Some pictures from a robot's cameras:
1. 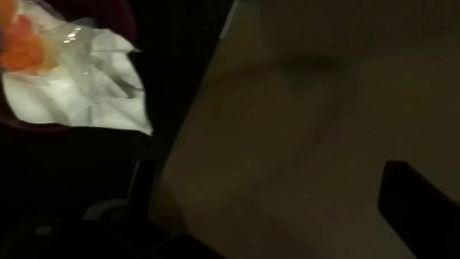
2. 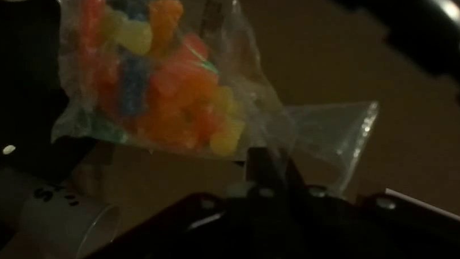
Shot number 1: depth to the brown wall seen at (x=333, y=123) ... 42 centimeters
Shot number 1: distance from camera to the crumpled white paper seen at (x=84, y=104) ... 41 centimeters
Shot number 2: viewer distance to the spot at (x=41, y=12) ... 50 centimeters
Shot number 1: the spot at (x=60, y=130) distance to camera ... 46 centimeters
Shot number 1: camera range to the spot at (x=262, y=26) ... 51 centimeters
